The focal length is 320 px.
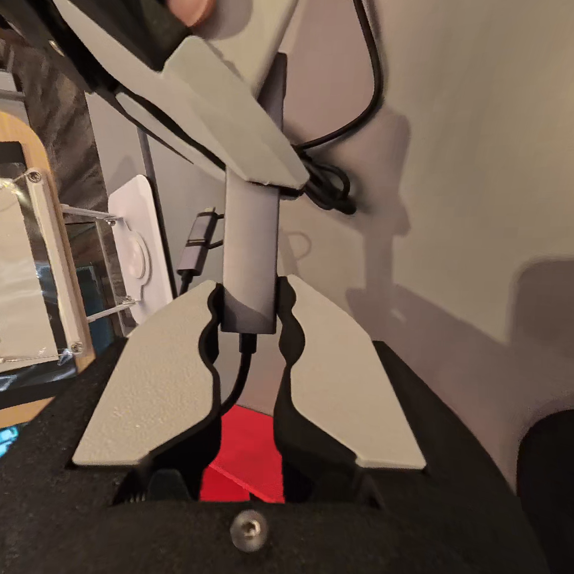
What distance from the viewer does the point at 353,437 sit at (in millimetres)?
67

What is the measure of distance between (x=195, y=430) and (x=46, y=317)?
37.6 centimetres

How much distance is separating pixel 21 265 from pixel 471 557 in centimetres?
43.0

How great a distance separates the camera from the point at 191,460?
6.6 cm

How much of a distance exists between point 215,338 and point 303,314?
29 millimetres

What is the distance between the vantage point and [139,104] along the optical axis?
0.129 m

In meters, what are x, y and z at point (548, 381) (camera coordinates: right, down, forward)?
(0.142, 0.054, 0.192)

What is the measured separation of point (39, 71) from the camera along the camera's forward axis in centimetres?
269.6

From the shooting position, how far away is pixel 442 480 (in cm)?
6.2

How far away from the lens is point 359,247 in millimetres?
251

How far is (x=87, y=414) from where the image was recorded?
0.065 metres

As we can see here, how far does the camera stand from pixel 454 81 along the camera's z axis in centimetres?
19.7

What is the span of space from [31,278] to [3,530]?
377 millimetres

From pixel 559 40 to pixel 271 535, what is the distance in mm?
229

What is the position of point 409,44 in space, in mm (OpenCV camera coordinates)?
(69, -140, 208)

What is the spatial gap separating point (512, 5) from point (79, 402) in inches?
9.79

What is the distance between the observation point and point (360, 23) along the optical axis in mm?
224

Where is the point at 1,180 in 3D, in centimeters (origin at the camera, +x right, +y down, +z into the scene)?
(-30.5, -11.0, 31.8)
